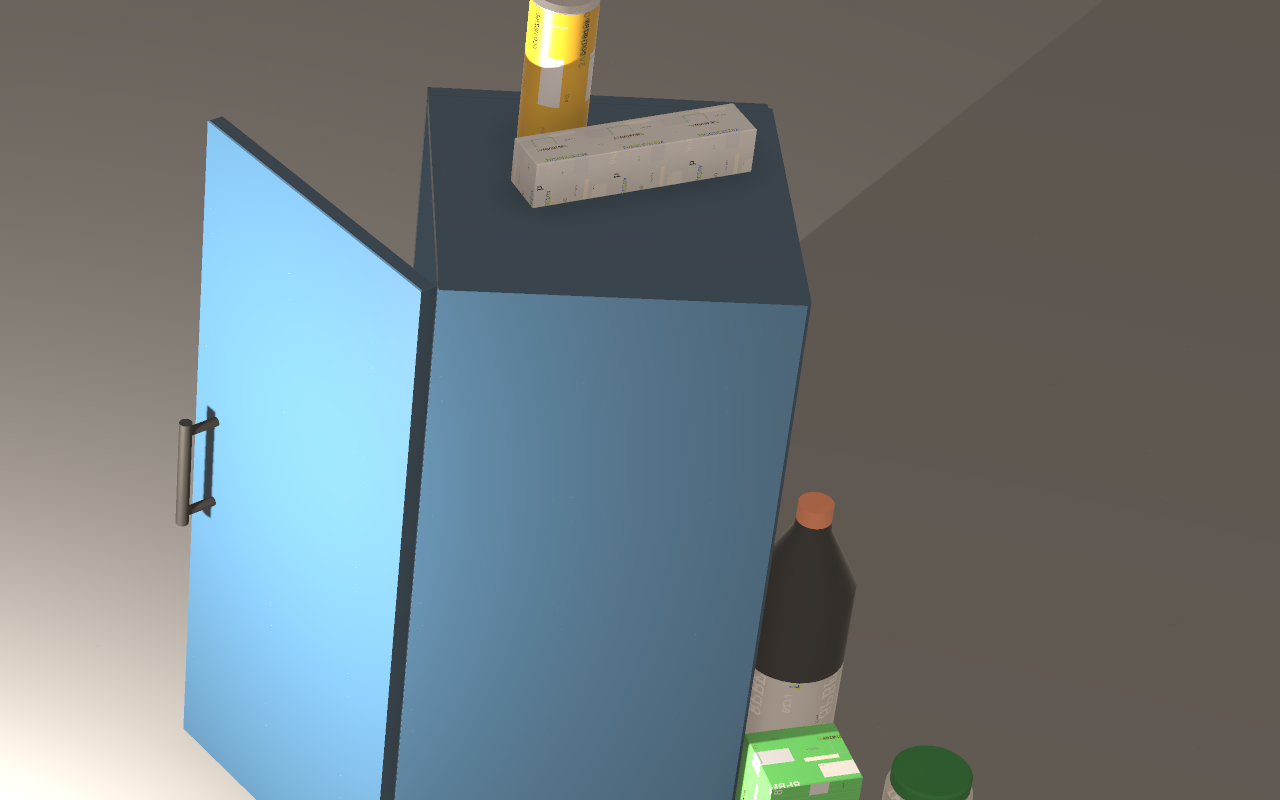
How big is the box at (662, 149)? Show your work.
True size: about 19.3 cm
Edge pixels: (511, 175), (755, 134)
Apparent size = sqrt((755 - 511)^2 + (175 - 134)^2) = 247 px
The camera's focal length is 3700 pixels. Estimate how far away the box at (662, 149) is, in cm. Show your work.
Distance from the camera = focal length * true size / apparent size = 3700 * 19.3 / 247 = 289.1 cm
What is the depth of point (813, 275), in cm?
389.6
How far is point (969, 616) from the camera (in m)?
3.44
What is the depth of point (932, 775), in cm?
309.1
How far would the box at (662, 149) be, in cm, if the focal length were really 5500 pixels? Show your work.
Distance from the camera = focal length * true size / apparent size = 5500 * 19.3 / 247 = 429.8 cm
